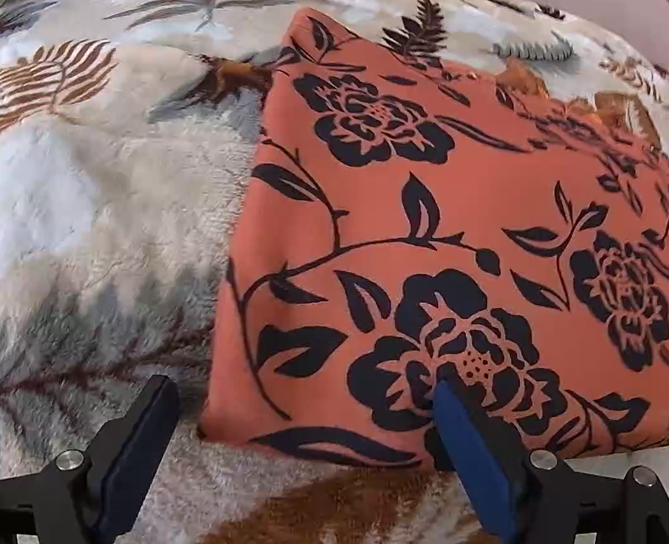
[request] Along the viewing direction, how far away is pixel (x=367, y=249)? [centimetres]
[reply] 14.2 cm
[request] Determine whether pixel (x=503, y=300) is located at a distance greater than 30 cm from the camera. Yes or no?
[reply] no
[request] For this photo, is pixel (x=529, y=453) or pixel (x=307, y=470) closer to the camera?
[reply] pixel (x=529, y=453)
[request] What's the range from the camera to pixel (x=394, y=256)? [centimetres]
[reply] 14.2 cm
